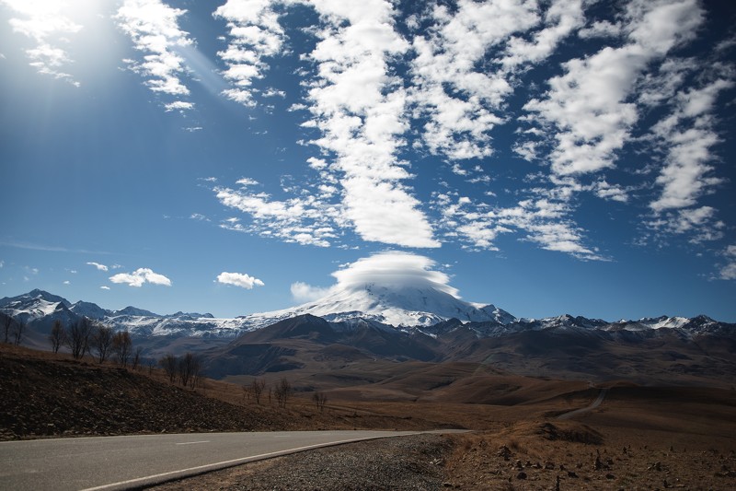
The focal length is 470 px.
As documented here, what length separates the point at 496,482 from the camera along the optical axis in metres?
20.0

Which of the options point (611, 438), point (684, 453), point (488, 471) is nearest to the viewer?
point (488, 471)

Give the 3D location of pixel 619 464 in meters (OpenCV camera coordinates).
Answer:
(13.93, 12.12, 26.17)

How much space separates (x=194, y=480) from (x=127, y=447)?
6.31m

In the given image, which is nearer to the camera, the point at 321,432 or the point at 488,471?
the point at 488,471

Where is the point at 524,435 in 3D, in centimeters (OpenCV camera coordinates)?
(1437, 1736, 4331)

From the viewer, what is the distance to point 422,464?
24.1 meters

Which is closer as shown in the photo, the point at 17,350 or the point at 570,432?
the point at 570,432

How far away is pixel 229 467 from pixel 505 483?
11155 mm

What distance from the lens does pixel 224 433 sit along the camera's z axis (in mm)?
31062

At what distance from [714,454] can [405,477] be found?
2721 centimetres

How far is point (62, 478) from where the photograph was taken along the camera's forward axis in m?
12.5

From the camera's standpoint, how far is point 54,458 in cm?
1488

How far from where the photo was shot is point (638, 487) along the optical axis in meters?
19.4

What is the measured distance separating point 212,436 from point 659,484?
22.8 meters

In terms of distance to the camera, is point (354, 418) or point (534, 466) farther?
point (354, 418)

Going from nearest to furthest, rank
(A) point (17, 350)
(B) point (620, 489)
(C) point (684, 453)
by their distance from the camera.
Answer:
(B) point (620, 489) → (C) point (684, 453) → (A) point (17, 350)

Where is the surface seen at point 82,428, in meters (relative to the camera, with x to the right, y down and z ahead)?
(-14.78, 9.47, 24.47)

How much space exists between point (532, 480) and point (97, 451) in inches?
686

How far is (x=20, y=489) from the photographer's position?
442 inches

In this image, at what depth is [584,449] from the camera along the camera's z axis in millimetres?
36219

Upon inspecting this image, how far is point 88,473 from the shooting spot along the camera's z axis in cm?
1330

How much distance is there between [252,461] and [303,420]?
42.1 m
